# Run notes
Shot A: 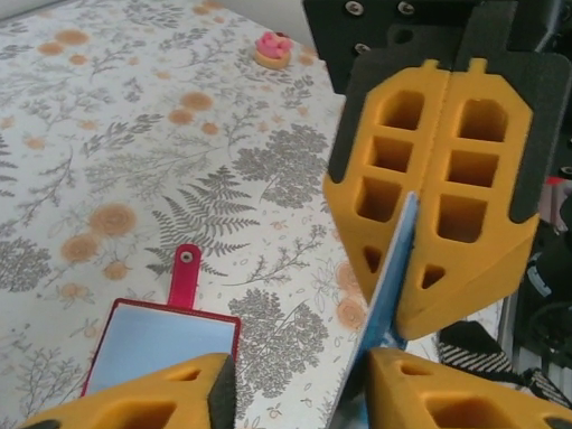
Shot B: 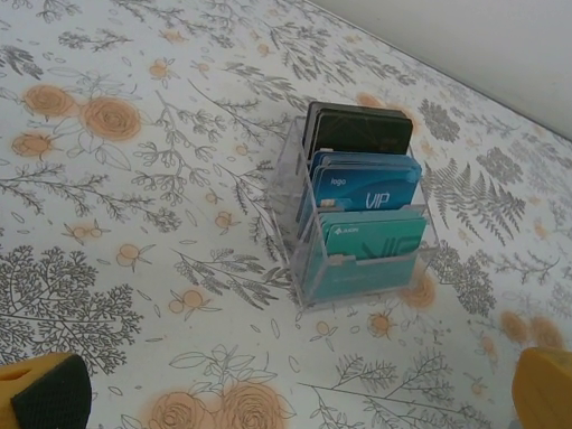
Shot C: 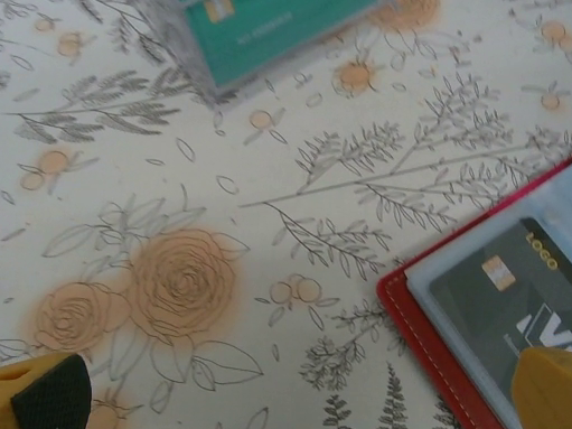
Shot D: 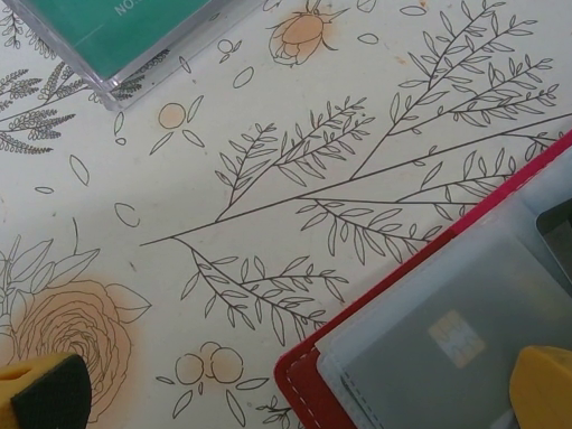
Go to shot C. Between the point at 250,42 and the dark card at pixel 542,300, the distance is 153 mm.
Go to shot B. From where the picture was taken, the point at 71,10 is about 347 mm away.
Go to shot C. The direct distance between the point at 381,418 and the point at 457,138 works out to 119 mm.
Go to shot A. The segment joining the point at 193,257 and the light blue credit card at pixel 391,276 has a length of 289 mm.
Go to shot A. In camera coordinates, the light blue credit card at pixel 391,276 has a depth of 94 mm.
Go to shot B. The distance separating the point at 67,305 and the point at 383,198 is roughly 214 mm.
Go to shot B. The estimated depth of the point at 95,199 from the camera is 277 mm.
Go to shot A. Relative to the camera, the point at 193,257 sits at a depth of 365 mm.
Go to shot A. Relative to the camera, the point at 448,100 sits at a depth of 105 mm.
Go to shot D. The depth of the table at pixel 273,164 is 129 mm.
